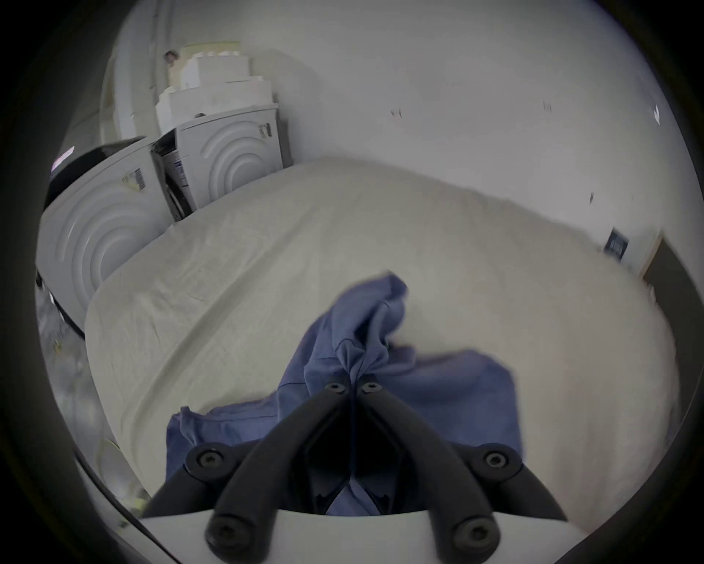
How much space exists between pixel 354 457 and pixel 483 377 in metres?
0.172

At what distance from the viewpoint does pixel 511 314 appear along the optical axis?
25.8cm

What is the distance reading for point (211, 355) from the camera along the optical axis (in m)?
0.215

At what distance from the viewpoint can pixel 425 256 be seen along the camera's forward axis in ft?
1.146

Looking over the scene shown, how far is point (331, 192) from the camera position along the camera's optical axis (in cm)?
55.8

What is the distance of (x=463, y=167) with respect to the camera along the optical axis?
72.9 centimetres

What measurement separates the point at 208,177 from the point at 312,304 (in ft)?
2.534

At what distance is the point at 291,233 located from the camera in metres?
0.400

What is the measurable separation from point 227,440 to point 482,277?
41.4cm

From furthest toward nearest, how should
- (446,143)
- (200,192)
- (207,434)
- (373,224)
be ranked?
(446,143), (200,192), (373,224), (207,434)

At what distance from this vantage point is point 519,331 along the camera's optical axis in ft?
0.776

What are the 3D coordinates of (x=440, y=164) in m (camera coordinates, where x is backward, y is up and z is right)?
(-0.770, 0.522, 0.387)

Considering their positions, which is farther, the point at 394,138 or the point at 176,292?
the point at 394,138

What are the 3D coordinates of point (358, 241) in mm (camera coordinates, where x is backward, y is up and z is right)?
(-379, 76, 11)

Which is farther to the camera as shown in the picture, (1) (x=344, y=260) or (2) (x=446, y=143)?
(2) (x=446, y=143)

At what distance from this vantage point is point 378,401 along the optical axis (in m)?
0.077

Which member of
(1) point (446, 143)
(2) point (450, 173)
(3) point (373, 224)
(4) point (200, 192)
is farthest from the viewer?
(2) point (450, 173)

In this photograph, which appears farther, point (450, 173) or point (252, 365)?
point (450, 173)

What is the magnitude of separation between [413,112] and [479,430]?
1023 millimetres

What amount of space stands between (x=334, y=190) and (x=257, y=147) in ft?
1.922

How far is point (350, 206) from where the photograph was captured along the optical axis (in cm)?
48.6

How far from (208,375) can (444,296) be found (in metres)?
0.336

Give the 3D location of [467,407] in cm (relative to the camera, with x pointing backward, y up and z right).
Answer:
(-16.0, -12.1, 11.2)
